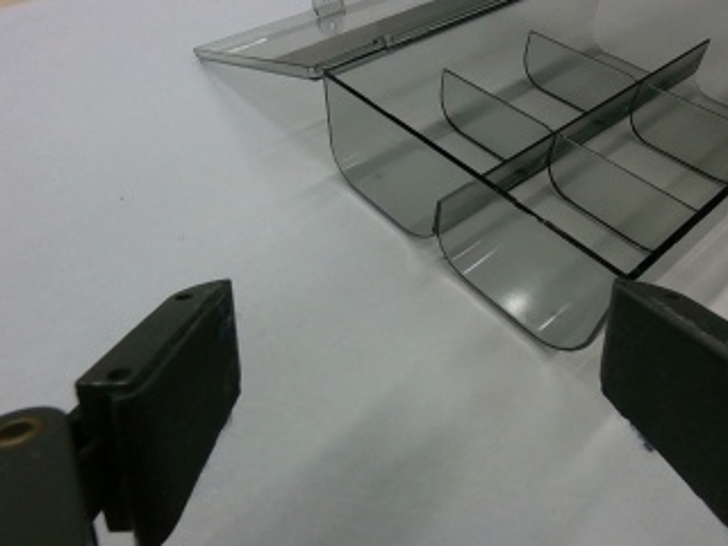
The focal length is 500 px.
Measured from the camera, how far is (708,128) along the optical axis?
19.8 centimetres

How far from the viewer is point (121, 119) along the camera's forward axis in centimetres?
23.9

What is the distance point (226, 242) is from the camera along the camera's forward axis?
7.30 inches

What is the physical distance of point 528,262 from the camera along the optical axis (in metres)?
0.14

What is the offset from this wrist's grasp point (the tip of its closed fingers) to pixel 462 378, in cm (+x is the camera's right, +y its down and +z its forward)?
(1.6, 2.4, 3.5)

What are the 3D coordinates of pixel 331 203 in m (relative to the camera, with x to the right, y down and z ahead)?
(-0.013, -0.028, 0.199)

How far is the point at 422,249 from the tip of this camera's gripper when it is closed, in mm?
71

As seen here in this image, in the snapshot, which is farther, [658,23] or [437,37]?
[658,23]

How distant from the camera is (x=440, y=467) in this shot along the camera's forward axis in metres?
0.13

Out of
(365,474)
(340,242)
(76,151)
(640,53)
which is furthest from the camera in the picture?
(640,53)

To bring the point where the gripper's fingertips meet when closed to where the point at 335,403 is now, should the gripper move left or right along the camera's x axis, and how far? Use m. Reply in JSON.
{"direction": "left", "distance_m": 0.022}

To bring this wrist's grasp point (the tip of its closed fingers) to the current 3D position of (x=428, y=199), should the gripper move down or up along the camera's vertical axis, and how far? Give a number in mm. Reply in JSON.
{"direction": "up", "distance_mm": 32}

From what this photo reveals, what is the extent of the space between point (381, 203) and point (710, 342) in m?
0.13

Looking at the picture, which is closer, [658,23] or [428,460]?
[428,460]

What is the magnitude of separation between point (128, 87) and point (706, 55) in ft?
0.95

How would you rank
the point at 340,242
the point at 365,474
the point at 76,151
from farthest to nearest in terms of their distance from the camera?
the point at 76,151 → the point at 340,242 → the point at 365,474

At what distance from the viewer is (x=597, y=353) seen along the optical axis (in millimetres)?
151

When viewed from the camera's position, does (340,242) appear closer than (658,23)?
Yes

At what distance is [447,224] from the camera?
0.16 metres

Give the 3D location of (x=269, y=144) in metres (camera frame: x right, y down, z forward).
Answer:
(-0.042, -0.058, 0.225)

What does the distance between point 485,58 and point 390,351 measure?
0.15 metres

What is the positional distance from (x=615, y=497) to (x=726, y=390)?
0.07 m

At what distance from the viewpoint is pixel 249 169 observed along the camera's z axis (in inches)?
8.42

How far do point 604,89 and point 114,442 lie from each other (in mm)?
245

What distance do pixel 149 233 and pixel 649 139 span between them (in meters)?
0.21

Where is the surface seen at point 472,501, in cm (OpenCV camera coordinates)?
(2.8, 5.8, 12.5)

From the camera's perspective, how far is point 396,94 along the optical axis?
20.6cm
